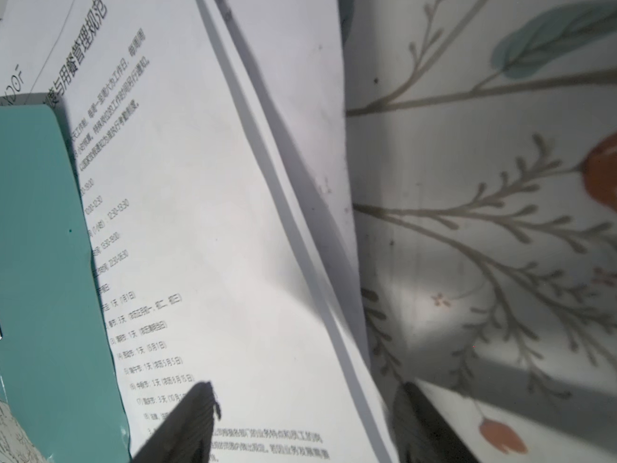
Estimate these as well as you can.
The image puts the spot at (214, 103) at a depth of 108mm.
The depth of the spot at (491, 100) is 74mm.
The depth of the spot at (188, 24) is 104mm.
